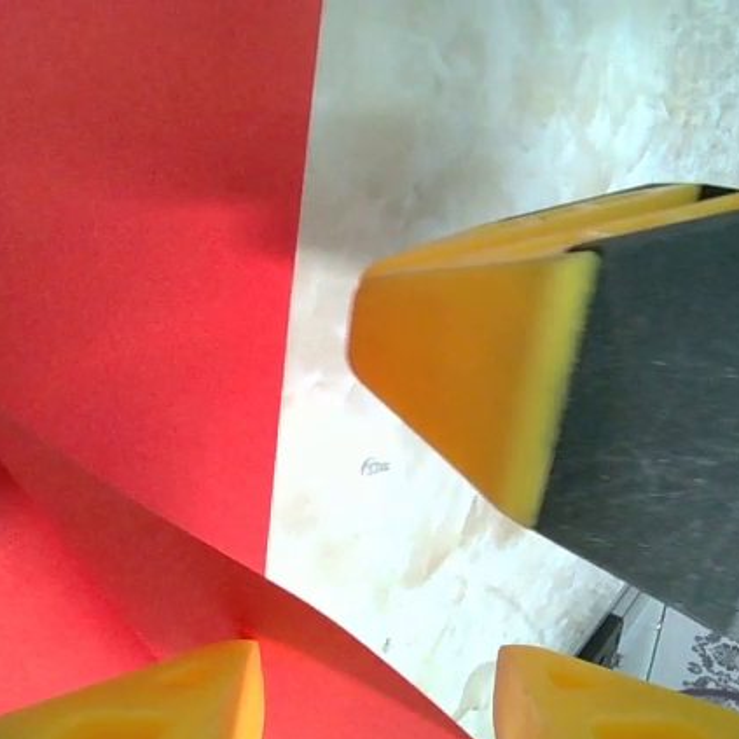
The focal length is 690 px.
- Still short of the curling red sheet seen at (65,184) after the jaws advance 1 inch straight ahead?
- Yep
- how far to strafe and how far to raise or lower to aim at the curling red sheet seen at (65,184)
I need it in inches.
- About 1.9 inches to the left and 2.3 inches up.
